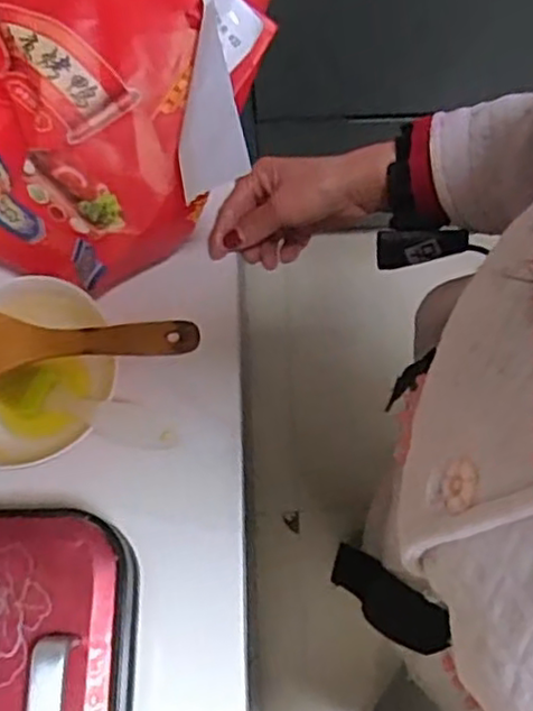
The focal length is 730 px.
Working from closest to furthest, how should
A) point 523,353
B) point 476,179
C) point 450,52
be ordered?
point 523,353 < point 476,179 < point 450,52

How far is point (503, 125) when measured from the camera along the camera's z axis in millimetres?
495

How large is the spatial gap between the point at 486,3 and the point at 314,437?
2.660ft

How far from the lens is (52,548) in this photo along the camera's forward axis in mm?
447

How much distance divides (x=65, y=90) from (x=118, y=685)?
38.4 cm

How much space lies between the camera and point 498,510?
246 mm

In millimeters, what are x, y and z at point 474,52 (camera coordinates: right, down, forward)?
(275, -398, 951)

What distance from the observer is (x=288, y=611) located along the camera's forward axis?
133.8cm

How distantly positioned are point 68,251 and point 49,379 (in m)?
0.094

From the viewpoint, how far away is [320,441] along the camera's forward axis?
141.7cm

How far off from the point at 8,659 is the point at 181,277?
0.301 meters

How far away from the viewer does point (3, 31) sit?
53.2 cm

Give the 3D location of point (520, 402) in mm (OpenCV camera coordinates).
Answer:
(90, 16, 254)

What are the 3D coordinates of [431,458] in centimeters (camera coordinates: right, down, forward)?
(6.7, 4.1, 29.0)

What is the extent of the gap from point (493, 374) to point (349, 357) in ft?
3.785

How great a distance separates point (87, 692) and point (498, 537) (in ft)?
0.922

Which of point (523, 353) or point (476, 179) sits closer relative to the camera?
point (523, 353)

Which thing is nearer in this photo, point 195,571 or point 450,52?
point 195,571

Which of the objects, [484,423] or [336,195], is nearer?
[484,423]

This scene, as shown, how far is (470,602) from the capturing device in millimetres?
262

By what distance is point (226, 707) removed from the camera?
20.94 inches

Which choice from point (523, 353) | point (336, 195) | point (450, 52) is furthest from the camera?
point (450, 52)

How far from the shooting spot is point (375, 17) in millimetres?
897
